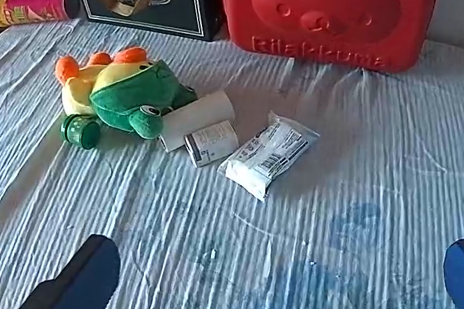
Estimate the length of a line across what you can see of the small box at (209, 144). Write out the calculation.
Actual span ~ 6.3 cm
Endpoints: (188, 153), (236, 134)
Span in the image = sqrt((236 - 188)**2 + (153 - 134)**2) = 52 px
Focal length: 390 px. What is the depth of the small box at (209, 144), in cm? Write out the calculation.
Distance from the camera = focal length * actual span / span in the image = 390 * 6.3 / 52 = 47.2 cm
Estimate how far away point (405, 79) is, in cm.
58.7
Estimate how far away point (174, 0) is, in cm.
59.5
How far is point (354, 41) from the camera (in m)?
0.529
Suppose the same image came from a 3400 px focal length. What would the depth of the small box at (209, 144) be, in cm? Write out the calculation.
Distance from the camera = focal length * actual span / span in the image = 3400 * 6.3 / 52 = 411.9 cm
